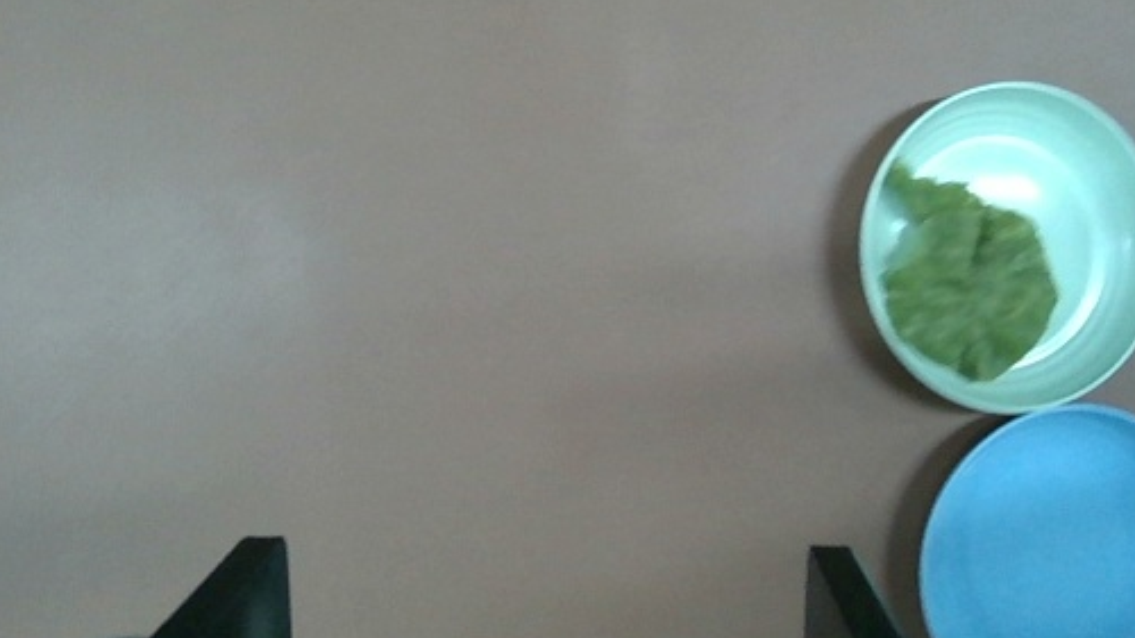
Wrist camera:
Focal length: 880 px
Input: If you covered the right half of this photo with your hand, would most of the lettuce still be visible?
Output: No
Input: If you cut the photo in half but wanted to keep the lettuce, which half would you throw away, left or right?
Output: Left
